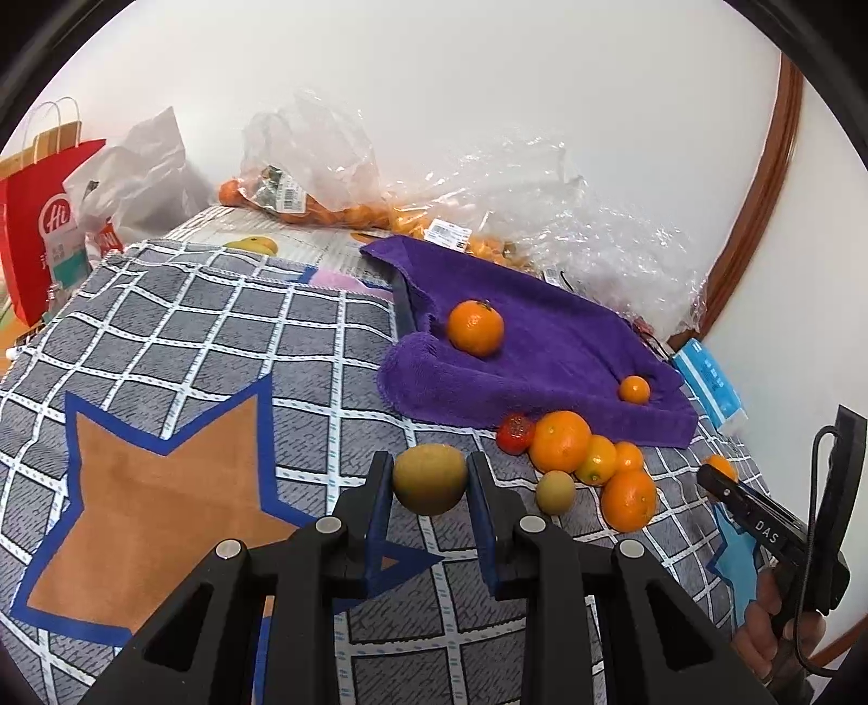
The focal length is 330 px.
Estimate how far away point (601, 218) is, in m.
0.388
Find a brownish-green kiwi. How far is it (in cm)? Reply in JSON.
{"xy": [430, 479], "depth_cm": 10.6}
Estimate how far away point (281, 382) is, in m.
0.171
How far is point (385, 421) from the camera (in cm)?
17.8
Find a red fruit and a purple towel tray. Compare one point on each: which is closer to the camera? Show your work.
Red fruit: at (516, 434), depth ≈ 18.8 cm
Purple towel tray: at (548, 358), depth ≈ 29.8 cm
Compare the depths: 18.8 < 29.8
Closer to the camera: red fruit
